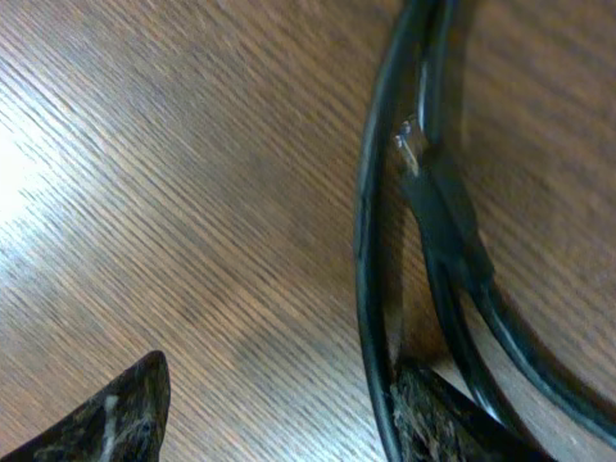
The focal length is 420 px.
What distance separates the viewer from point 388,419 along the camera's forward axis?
0.100 meters

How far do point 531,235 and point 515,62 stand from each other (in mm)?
37

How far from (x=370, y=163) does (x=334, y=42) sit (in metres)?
0.028

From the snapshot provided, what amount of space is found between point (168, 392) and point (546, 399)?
8.7 centimetres

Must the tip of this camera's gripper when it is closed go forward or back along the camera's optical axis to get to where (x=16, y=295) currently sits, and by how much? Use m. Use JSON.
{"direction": "forward", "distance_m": 0.022}

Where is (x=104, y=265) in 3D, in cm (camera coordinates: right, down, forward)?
(-5.5, 0.9, 11.0)

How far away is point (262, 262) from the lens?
103mm

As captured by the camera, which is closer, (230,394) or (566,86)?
(566,86)

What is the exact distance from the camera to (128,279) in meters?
0.110

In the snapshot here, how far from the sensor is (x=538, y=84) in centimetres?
8.9

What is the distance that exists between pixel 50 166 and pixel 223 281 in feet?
0.187

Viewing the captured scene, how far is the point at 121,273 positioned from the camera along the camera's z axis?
11.0cm

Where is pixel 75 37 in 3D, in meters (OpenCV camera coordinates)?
(-0.060, -0.049, 0.102)

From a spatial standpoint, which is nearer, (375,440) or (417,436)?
(417,436)

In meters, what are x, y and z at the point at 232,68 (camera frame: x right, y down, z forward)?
(-0.018, -0.038, 0.097)

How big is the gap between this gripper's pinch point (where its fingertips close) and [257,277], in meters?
0.026

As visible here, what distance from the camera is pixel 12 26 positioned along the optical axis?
0.104 metres

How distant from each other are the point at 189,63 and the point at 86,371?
9.0cm

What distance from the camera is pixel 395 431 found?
0.098 m

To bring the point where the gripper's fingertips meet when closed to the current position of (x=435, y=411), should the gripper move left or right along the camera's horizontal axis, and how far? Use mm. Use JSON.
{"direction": "right", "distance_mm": 27}

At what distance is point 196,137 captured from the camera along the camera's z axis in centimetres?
10.1

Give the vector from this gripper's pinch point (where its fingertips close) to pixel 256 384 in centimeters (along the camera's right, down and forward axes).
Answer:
(-0.8, 0.6, 1.4)

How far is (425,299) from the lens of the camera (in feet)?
0.321

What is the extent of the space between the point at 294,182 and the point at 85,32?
0.066m
